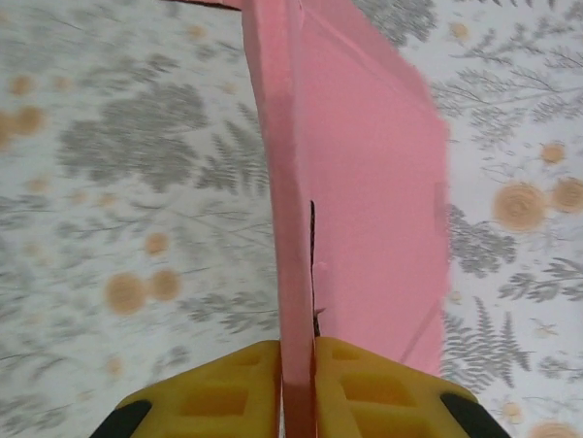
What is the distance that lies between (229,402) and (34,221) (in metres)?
0.384

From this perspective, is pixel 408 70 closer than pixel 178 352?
Yes

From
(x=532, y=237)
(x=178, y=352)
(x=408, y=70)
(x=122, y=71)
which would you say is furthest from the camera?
(x=122, y=71)

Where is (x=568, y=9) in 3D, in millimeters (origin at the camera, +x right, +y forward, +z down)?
(239, 325, -181)

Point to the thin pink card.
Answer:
[363, 158]

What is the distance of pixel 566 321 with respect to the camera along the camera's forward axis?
1.010 ft

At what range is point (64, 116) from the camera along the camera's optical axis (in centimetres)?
37.3

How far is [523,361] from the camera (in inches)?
12.19

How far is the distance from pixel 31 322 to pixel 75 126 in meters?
0.196

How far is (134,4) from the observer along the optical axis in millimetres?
372

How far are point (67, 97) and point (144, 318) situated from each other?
9.15 inches

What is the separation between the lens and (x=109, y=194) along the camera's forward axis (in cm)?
36.1

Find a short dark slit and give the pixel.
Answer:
(312, 265)

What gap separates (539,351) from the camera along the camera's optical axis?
0.309 meters

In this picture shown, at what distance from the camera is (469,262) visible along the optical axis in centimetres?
32.0

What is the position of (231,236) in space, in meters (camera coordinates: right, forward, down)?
(-0.055, 0.345, 0.016)

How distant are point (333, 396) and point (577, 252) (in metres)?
0.336

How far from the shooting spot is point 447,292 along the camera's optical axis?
0.320m
